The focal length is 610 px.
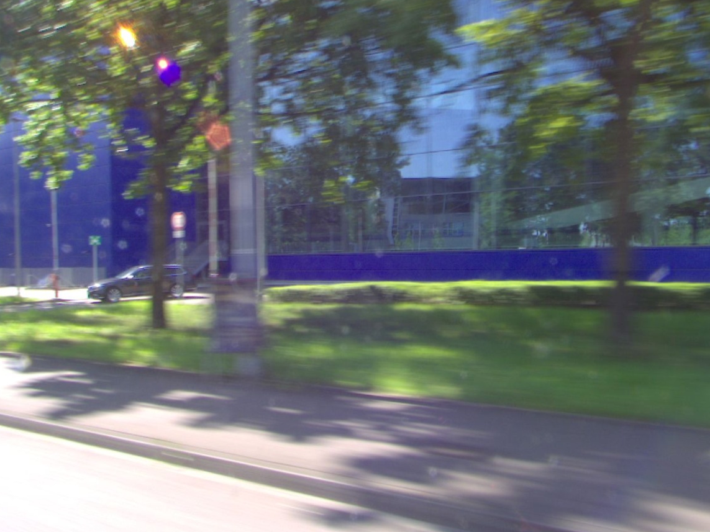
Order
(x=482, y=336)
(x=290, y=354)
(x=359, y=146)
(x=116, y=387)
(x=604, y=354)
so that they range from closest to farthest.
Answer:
(x=116, y=387)
(x=290, y=354)
(x=604, y=354)
(x=482, y=336)
(x=359, y=146)

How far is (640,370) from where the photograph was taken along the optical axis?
7224 millimetres

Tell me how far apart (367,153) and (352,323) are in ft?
17.8

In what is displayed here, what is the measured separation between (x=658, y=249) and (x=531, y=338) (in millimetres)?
18670

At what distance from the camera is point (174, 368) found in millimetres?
8394

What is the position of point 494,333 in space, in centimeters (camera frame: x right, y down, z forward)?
(291, 136, 1288)

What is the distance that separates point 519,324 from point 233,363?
751cm

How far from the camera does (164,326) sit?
553 inches

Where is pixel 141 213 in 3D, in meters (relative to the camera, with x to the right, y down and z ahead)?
(-13.36, -3.14, 37.68)

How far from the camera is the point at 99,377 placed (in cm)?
785

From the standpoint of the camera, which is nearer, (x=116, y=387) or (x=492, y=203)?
(x=116, y=387)

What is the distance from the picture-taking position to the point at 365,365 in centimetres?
789

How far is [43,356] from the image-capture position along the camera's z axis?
9.56m

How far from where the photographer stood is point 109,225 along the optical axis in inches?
1413

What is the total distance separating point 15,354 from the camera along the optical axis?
9.84 m

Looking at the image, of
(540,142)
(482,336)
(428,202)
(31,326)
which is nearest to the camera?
(482,336)

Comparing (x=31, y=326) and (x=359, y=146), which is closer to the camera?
(x=31, y=326)

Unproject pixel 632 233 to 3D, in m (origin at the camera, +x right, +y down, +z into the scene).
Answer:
(4.05, -0.46, 9.16)

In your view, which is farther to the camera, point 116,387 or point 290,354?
point 290,354

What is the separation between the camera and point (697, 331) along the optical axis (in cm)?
1223

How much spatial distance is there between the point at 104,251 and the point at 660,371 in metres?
34.1

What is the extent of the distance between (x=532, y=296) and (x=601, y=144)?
4029 mm

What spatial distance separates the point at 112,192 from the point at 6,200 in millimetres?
11166
